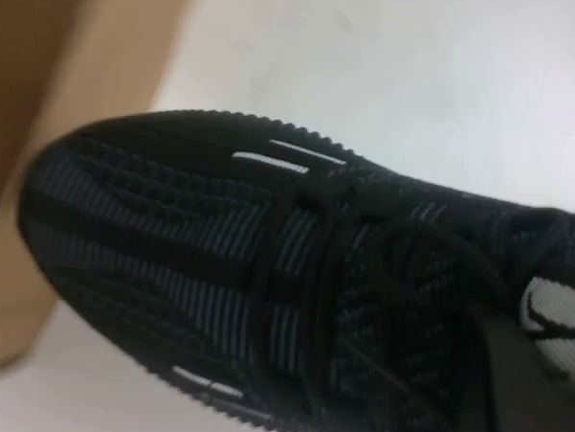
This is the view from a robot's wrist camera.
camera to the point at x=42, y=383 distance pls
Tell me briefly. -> I'd estimate 28.8 cm.
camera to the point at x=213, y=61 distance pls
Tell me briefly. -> I'd estimate 32.5 cm.
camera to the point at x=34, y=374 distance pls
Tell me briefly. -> I'd estimate 28.9 cm.
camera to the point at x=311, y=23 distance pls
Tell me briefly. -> I'd estimate 33.0 cm.
